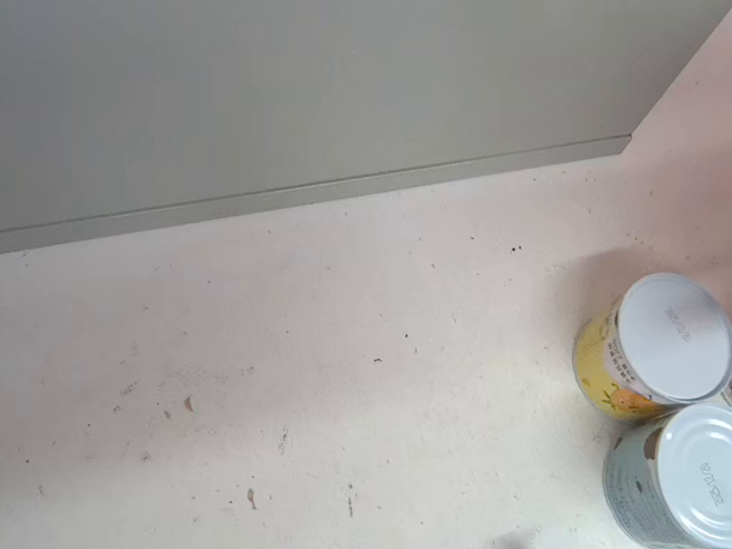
distance from camera to the tall can at 650,352	33.4 cm
the tall can at 650,352 span across	9.2 cm
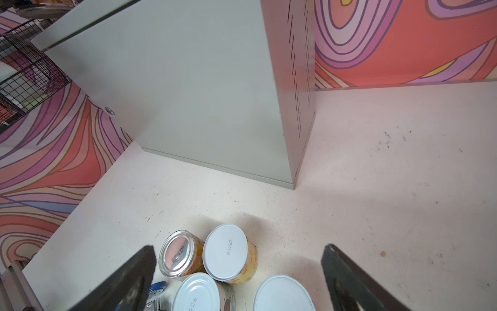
distance from camera to the small can at 180,255	27.4 cm
the white lid at 225,253 span across	7.3 cm
